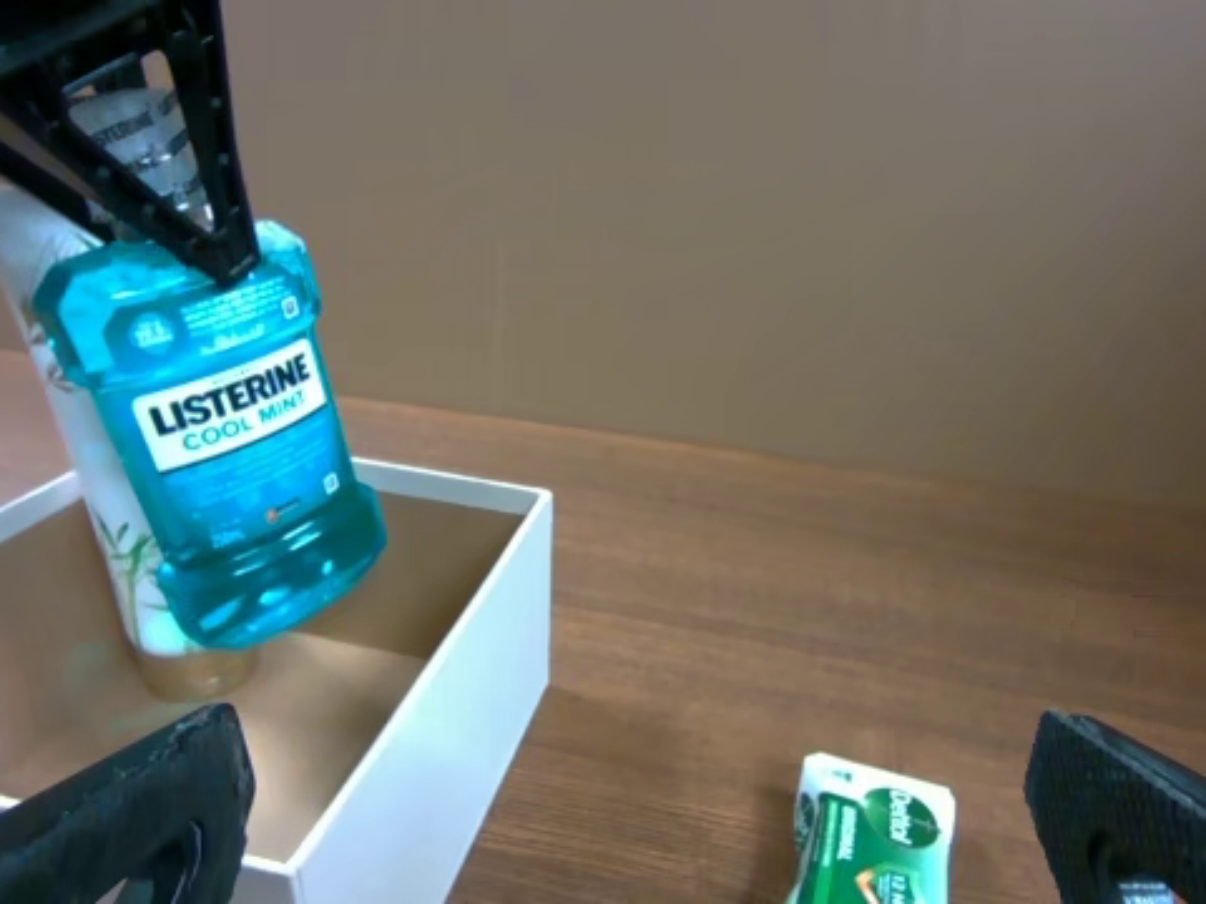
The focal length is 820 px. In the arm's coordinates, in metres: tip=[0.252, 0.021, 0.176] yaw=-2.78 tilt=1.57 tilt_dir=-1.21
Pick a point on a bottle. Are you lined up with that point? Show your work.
Bottle: at (192, 352)
Spot straight below the gripper: below the image
Gap right in the image ≈ -0.134 m
Gap up in the image ≈ 0.149 m
Image right, in the arm's axes = (cos(yaw), sin(yaw)) = (cos(-2.78), sin(-2.78)) = (-0.935, -0.354)
Image up, in the arm's axes = (-sin(yaw), cos(yaw)) = (0.354, -0.935)
Move = gap right × image right + gap up × image up = -0.134 × (-0.935, -0.354) + 0.149 × (0.354, -0.935) = (0.178, -0.092) m
Goal = tip + move = (0.252, 0.021) + (0.178, -0.092) = (0.430, -0.071) m
Distance to move = √(0.178² + (-0.092)²) = 0.200 m
Lined up (within 0.02 m)? 0.200 ≥ 0.02, so no
